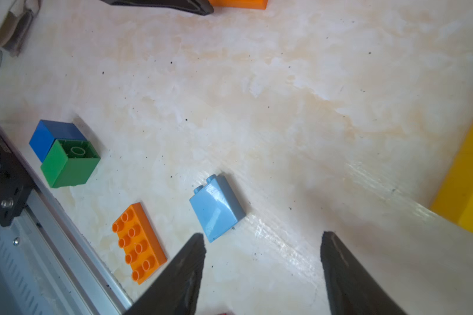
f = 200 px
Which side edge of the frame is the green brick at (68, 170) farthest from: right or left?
right

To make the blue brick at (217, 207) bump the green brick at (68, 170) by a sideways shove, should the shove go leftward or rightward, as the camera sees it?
leftward

